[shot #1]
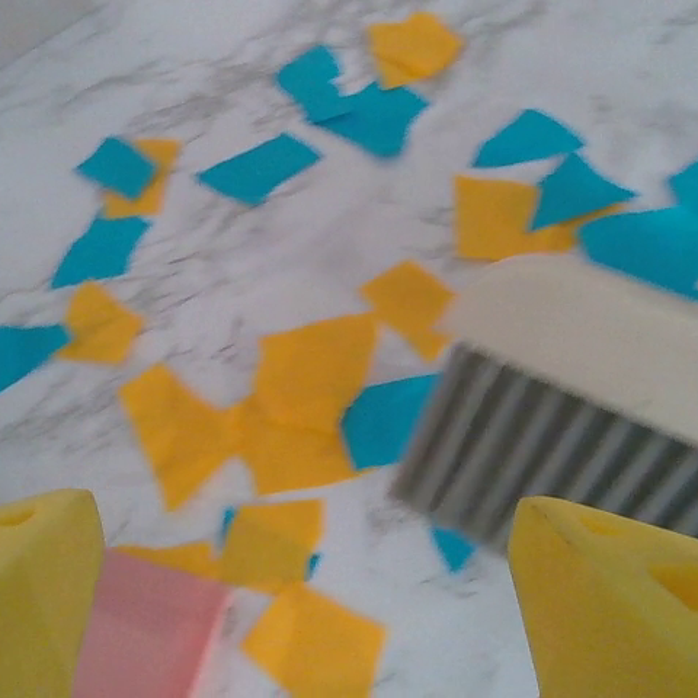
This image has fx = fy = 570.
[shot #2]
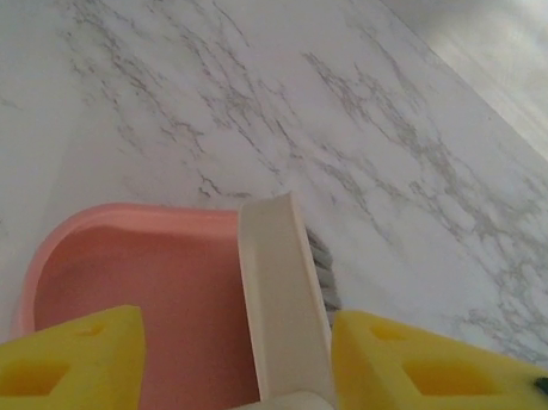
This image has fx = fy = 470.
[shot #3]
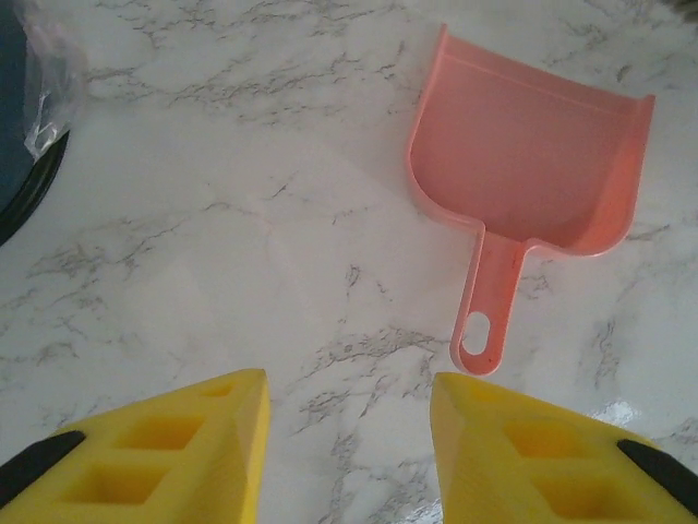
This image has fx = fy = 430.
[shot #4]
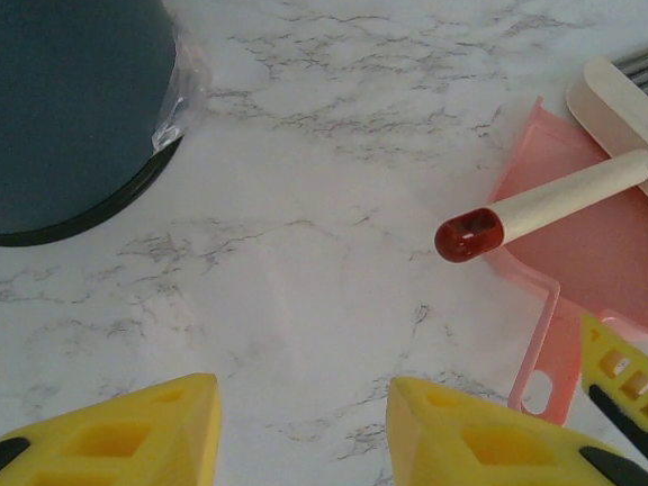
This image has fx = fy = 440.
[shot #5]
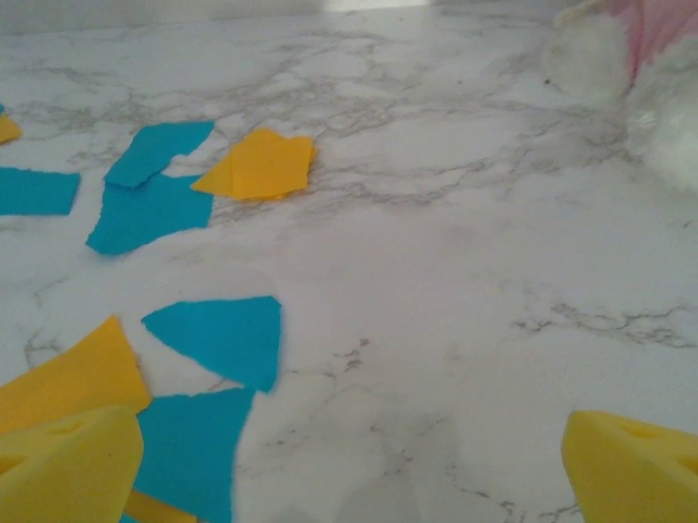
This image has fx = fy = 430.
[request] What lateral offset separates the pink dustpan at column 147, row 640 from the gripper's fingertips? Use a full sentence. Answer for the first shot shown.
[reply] The TCP must translate sideways to align with the pink dustpan at column 147, row 640, by 7.6 cm to the left.
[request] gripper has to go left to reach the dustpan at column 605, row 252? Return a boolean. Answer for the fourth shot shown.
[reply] False
